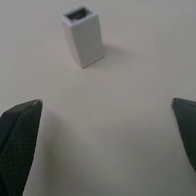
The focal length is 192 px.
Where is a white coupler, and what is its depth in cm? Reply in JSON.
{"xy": [83, 36], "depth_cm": 11.6}
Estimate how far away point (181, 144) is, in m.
0.091
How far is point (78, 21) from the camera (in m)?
0.109
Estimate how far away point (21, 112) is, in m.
0.075
